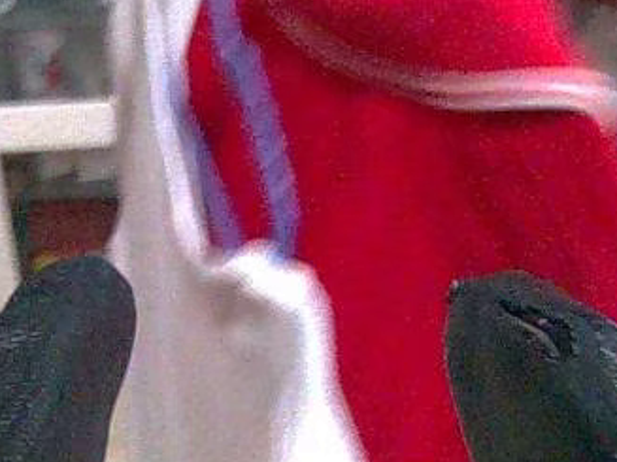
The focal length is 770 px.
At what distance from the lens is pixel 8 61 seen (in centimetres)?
86.4

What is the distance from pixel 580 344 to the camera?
0.076 m

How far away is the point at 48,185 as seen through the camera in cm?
94.5

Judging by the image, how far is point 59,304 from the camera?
0.078 metres

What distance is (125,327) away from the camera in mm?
88

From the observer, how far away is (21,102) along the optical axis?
2.870 feet

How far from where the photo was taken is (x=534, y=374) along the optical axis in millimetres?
79

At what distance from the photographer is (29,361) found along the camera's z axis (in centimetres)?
6.9

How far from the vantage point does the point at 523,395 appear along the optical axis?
8.0 centimetres

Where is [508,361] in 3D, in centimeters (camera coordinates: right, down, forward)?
(2.1, 1.4, 8.4)
